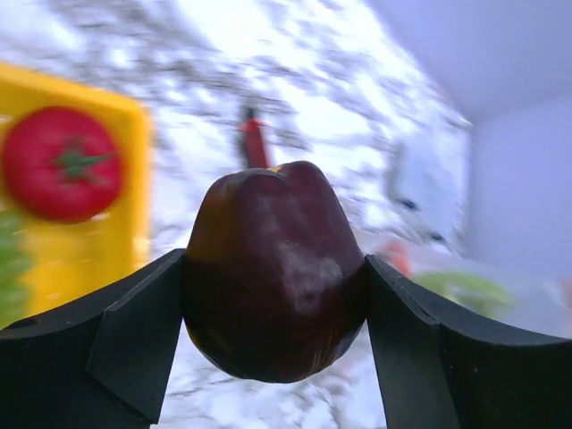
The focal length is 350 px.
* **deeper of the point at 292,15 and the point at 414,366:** the point at 292,15
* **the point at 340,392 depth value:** 491 millimetres
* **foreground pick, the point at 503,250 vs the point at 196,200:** the point at 196,200
